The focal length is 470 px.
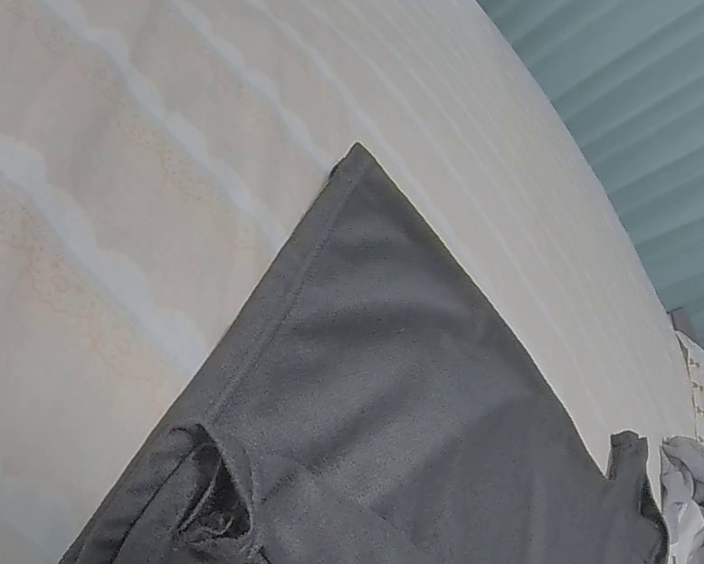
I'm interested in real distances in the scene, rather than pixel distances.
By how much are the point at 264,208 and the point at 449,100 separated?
35.9 centimetres

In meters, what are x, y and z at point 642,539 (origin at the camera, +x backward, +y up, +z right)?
(-0.451, -0.265, 0.344)

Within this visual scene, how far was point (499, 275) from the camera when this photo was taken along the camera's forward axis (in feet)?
1.300

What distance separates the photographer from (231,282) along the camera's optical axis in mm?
186

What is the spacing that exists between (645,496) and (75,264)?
0.629 m

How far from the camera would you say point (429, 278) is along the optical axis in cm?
28.6

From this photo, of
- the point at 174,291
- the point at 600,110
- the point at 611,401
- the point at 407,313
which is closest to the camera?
the point at 174,291

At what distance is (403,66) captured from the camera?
0.456 meters

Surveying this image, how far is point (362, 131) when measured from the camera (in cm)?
32.9

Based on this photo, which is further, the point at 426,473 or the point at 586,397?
the point at 586,397

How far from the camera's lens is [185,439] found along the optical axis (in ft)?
0.454

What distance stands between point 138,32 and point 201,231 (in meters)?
0.119

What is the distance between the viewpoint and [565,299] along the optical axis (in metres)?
0.520

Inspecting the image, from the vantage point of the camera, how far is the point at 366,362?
0.714ft

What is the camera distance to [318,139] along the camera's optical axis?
0.926 ft

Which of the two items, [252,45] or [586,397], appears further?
[586,397]

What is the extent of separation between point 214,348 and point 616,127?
1.673m

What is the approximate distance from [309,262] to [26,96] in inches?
5.49

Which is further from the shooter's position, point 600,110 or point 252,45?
point 600,110

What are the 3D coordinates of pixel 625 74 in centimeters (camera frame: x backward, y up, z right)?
(-137.8, 65.5, 85.5)

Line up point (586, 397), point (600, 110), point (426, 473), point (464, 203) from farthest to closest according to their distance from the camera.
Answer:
point (600, 110)
point (586, 397)
point (464, 203)
point (426, 473)

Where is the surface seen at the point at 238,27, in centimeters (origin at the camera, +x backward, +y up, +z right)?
(-28.0, 16.2, -6.4)

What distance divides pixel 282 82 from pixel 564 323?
363mm
